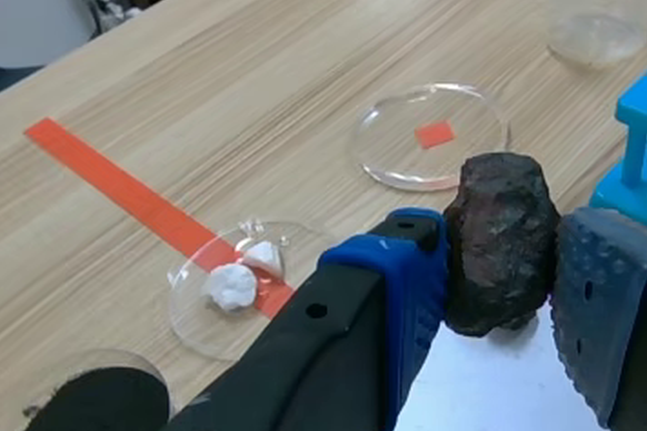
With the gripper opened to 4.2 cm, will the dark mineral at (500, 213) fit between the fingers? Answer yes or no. Yes.
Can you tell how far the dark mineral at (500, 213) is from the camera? 0.142 m.
